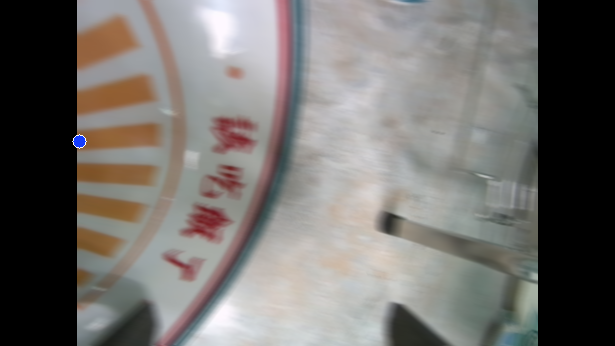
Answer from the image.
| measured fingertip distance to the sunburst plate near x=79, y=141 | 0.088 m |
